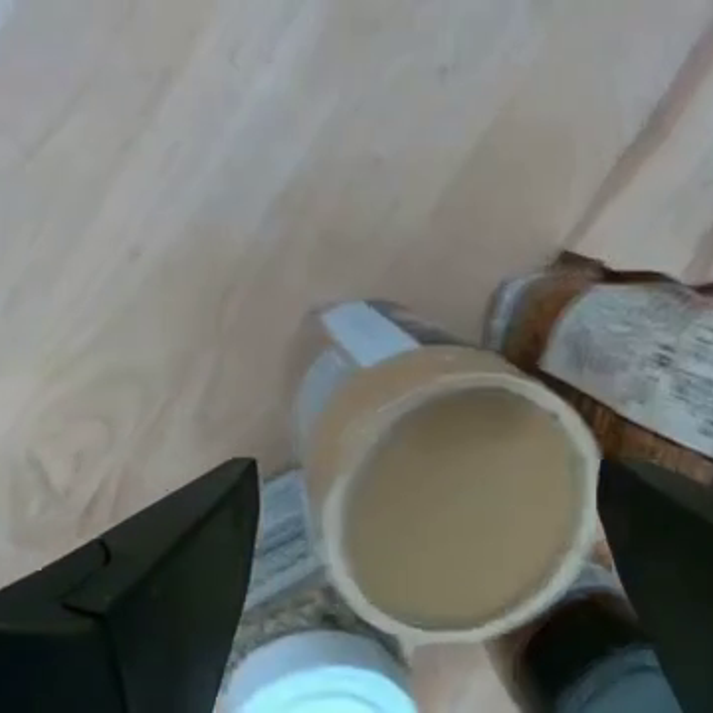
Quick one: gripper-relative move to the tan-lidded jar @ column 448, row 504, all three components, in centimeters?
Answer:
Roughly 0.5 centimetres right, 0.9 centimetres down and 0.5 centimetres forward.
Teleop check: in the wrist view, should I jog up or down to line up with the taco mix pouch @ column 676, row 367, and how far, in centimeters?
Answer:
Just 0.4 centimetres up.
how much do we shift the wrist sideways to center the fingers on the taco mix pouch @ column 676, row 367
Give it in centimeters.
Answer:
Around 6.2 centimetres right.
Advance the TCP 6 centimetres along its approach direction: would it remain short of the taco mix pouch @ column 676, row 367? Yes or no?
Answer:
no
